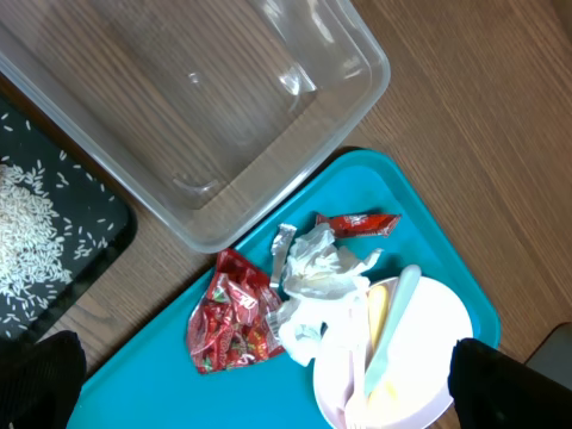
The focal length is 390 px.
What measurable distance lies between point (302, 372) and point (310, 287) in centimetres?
11.3

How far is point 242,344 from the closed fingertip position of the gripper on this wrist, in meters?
0.265

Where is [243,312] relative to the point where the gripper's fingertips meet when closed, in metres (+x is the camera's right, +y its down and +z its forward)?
(-0.031, 0.050, 0.234)

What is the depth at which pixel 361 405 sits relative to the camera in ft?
1.329

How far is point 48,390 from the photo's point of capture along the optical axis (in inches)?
3.07

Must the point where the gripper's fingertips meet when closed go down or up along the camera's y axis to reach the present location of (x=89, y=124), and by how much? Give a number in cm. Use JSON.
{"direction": "up", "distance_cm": 9.9}

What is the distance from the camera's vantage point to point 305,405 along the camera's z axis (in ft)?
1.309

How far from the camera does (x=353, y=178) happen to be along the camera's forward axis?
1.236 feet

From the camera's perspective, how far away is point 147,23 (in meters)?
0.305

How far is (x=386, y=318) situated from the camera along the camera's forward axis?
1.276 ft

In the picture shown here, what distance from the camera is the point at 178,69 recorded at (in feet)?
1.042

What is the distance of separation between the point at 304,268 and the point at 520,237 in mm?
283

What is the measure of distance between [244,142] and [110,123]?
113 mm

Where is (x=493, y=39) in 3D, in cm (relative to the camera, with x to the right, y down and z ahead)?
(21.4, -18.0, 40.6)

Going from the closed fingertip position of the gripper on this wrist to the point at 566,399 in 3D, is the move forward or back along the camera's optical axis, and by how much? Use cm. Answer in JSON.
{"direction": "back", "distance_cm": 2.9}

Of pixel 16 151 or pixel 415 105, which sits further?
pixel 415 105

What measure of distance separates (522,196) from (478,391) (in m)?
0.433

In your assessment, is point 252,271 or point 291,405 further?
point 291,405

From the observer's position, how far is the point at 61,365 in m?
0.083

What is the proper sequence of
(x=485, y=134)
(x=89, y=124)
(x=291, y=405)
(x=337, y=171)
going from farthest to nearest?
(x=485, y=134) > (x=291, y=405) > (x=337, y=171) > (x=89, y=124)

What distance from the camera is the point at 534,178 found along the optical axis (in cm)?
45.2

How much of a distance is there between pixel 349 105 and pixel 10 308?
0.312 meters

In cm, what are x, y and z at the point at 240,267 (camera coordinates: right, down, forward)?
(-3.9, 4.5, 32.7)

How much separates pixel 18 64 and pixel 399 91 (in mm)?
315

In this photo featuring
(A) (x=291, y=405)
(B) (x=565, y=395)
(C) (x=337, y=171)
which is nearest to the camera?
(B) (x=565, y=395)

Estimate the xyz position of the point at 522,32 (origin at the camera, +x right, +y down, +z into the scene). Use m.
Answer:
(0.248, -0.191, 0.415)

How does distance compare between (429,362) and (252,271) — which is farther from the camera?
(429,362)
